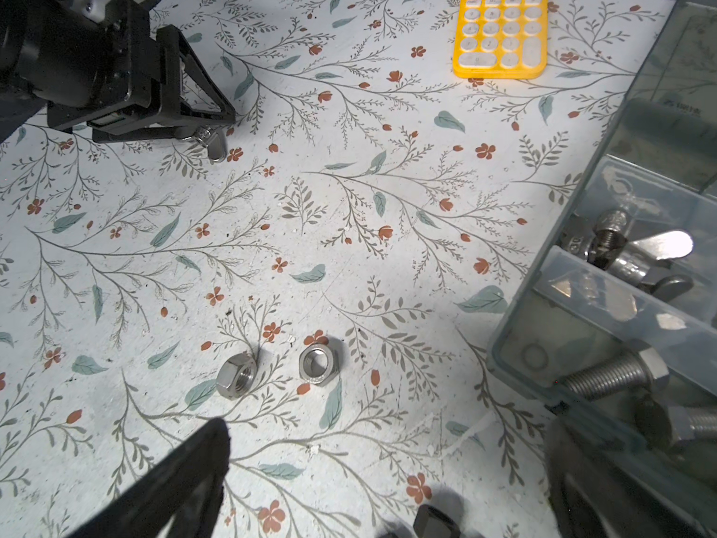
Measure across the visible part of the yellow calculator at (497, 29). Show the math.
Actual size ≈ 8.5 cm
Opposite edges: (457, 29), (546, 29)
Size in the image = 546 − 457 = 89 px
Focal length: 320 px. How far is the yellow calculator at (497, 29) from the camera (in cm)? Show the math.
Distance from the camera = focal length × actual size ÷ size in the image = 320 × 8.5 ÷ 89 = 30.6 cm
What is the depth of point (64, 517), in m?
0.201
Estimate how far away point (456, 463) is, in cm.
18.6
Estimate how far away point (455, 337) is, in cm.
21.4
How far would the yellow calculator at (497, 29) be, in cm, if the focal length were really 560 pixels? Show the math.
Distance from the camera = focal length × actual size ÷ size in the image = 560 × 8.5 ÷ 89 = 53.5 cm
